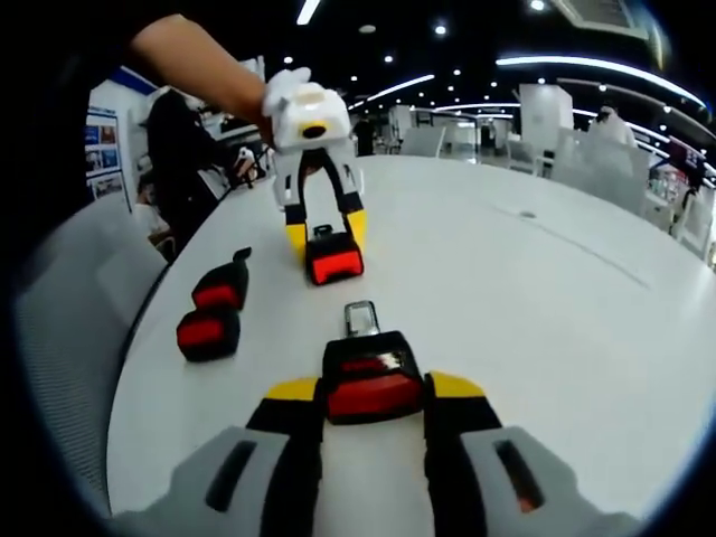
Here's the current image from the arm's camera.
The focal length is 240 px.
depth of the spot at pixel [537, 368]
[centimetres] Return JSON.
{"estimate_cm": 11.3}
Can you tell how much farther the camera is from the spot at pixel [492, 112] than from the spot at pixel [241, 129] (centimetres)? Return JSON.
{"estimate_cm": 250.3}
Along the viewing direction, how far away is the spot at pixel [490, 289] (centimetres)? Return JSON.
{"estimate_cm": 18.8}
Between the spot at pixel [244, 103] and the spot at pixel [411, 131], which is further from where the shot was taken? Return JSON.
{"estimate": "spot at pixel [411, 131]"}
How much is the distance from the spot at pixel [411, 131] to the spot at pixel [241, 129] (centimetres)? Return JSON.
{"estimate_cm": 149.3}
